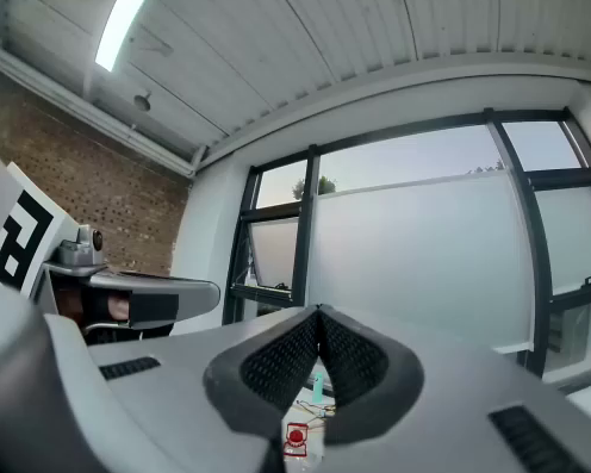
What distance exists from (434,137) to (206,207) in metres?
2.573

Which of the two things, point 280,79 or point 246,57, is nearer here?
point 246,57

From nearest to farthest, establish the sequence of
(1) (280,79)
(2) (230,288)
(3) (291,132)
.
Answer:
(1) (280,79), (3) (291,132), (2) (230,288)

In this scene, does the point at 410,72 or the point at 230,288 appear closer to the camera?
the point at 410,72

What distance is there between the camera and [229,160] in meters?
2.189

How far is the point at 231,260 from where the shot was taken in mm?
2023

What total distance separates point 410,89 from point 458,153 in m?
0.650

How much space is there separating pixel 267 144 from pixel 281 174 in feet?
1.266

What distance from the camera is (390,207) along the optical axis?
1.240 metres

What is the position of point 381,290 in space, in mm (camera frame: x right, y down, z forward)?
(588, 386, 1152)

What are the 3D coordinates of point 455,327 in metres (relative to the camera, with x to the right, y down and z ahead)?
(0.964, 0.603, 0.817)

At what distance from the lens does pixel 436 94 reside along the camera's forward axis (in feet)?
2.927

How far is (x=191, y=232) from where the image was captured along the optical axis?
2.264m

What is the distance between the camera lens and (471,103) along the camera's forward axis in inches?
31.78

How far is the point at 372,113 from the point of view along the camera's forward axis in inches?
49.64

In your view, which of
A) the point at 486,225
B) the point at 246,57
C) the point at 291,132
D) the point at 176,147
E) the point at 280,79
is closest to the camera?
the point at 486,225

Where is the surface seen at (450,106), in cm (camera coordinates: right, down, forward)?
(126.2, -105.5, 92.2)

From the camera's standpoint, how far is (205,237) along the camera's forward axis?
6.538 feet

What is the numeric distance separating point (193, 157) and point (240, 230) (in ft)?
4.665

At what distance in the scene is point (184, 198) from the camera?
8.562 ft

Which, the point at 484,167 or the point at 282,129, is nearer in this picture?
the point at 484,167

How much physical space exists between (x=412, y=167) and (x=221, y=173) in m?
2.197

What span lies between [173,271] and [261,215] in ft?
5.230
